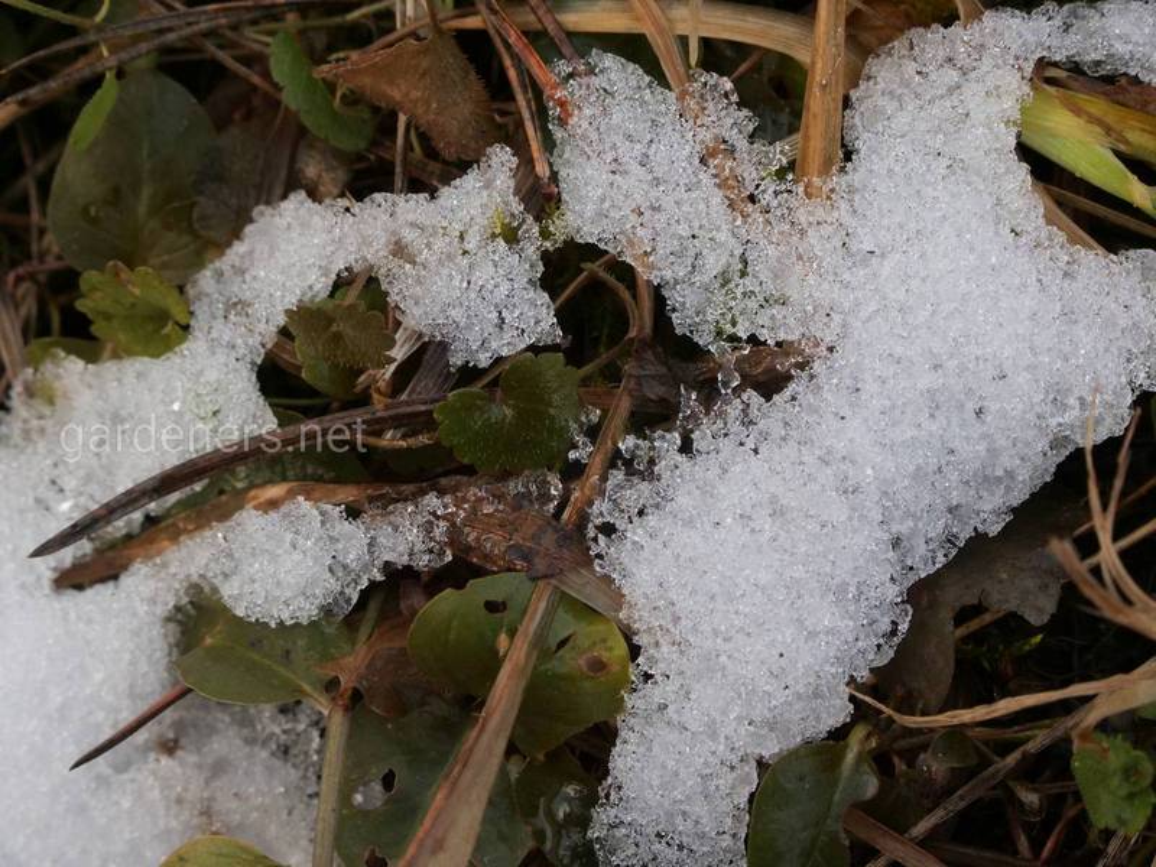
- Straight-line distance, the dry grass blade located at (243,455) to the brown dead leaf located at (986,584)? I need it in m.
- ~0.090 m.
- Does the dry grass blade located at (243,455) lie beyond 0.1 m of the camera? True or false?
- True.
- Quick sanity check: the green leaf located at (559,665) more than 0.1 m out from the camera? True or false?
- True.
- Range to the brown dead leaf located at (986,584)? I need it in m.
- ~0.185 m.
